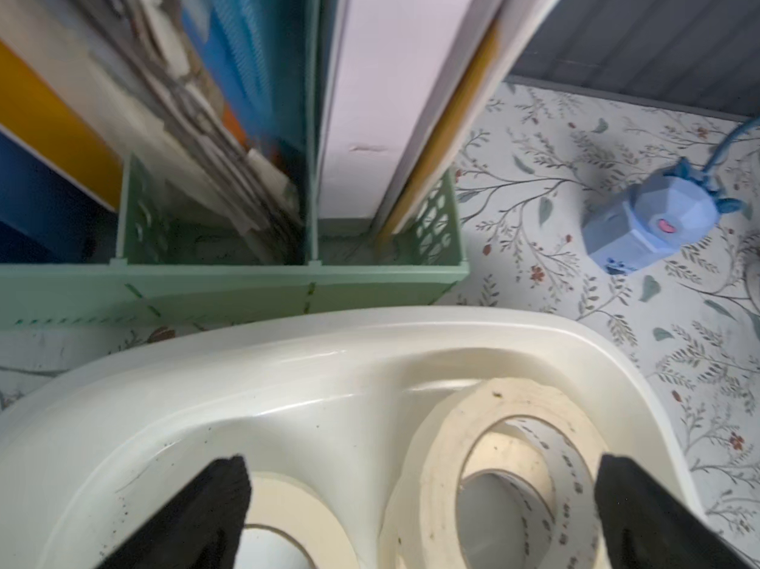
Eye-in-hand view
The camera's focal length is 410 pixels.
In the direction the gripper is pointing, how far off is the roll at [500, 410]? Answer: 0.094 m
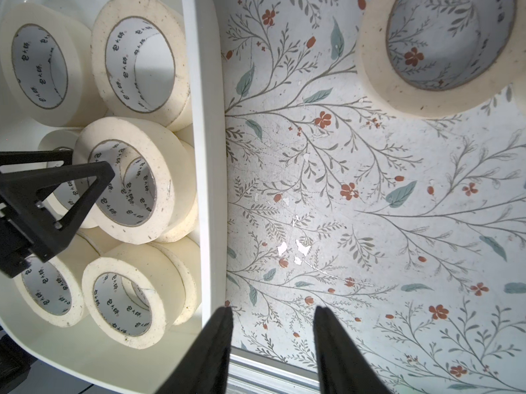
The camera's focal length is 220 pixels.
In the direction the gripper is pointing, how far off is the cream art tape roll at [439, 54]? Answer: 0.162 m
